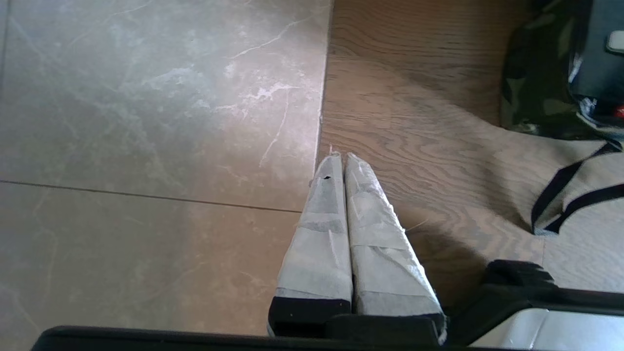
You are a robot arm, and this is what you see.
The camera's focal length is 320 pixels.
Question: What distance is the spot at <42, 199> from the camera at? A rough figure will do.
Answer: 59 cm

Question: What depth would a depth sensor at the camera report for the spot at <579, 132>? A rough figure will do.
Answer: 47 cm

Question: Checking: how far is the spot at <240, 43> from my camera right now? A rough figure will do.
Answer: 59 cm

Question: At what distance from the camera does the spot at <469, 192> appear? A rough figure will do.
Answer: 58 cm

